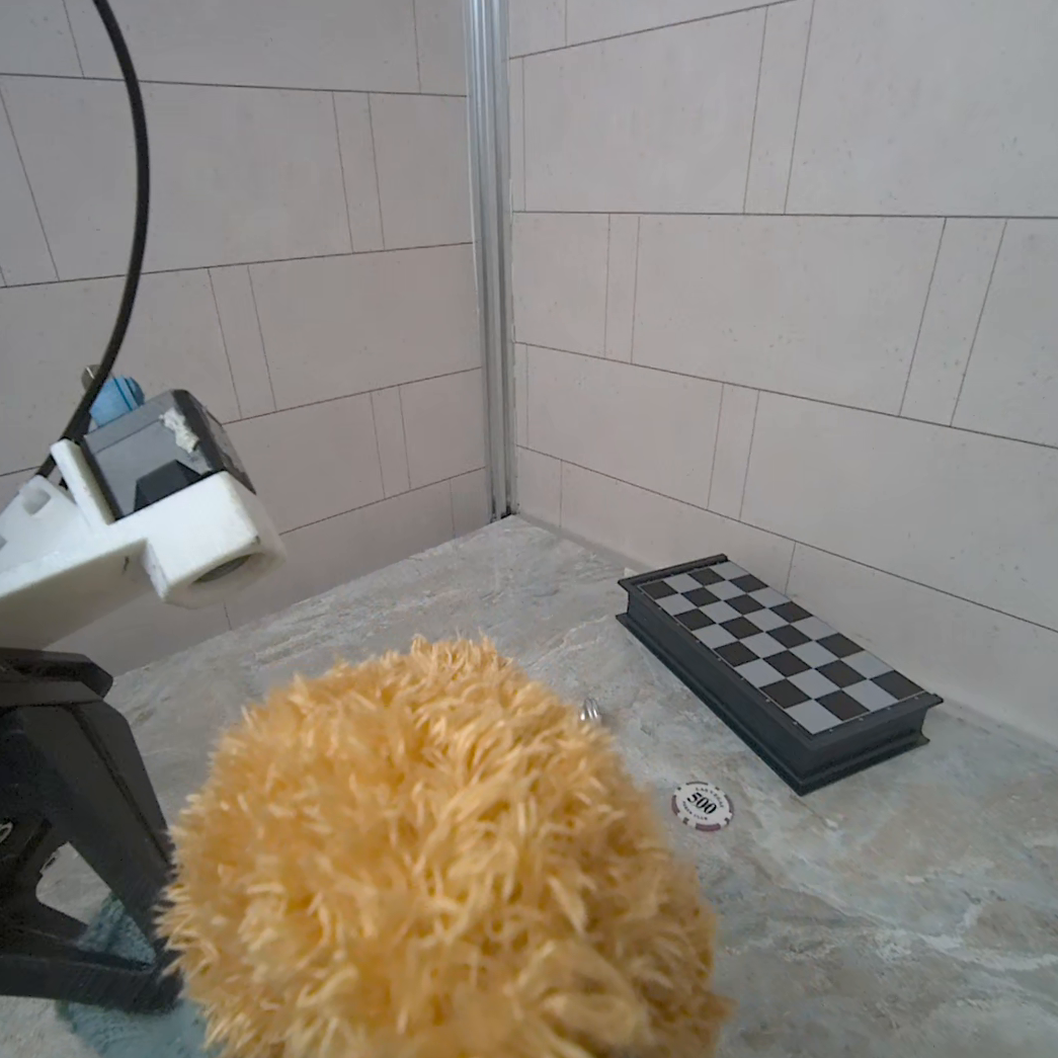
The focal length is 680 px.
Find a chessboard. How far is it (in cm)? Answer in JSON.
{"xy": [825, 711], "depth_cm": 48.9}
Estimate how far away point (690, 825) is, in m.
0.45
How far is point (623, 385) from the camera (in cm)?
73.6
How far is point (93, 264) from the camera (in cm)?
57.3
